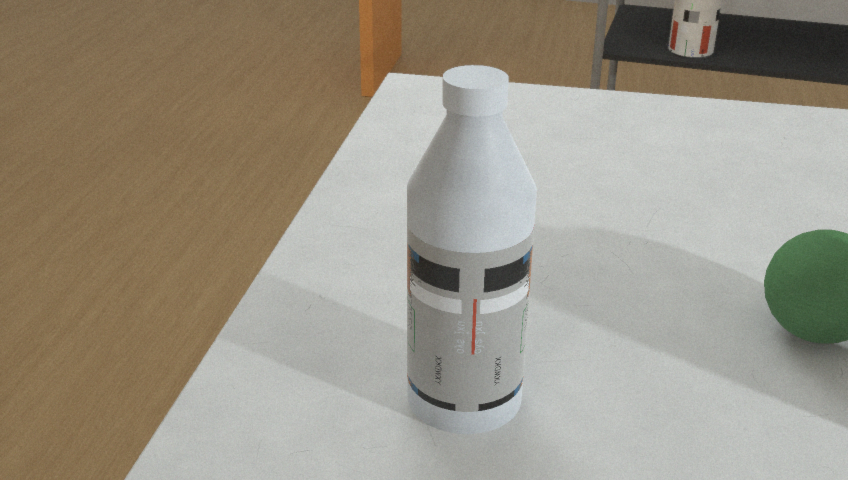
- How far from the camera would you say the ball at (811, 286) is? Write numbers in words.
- Five hundred fifty-three millimetres
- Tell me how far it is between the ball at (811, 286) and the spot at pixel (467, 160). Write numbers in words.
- Two hundred thirty millimetres
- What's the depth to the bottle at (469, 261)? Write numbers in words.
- Four hundred sixty-four millimetres
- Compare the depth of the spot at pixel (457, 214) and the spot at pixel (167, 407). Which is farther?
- The spot at pixel (167, 407)
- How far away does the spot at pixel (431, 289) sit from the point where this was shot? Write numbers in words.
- Four hundred eighty millimetres
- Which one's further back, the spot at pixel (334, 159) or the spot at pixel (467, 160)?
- The spot at pixel (334, 159)
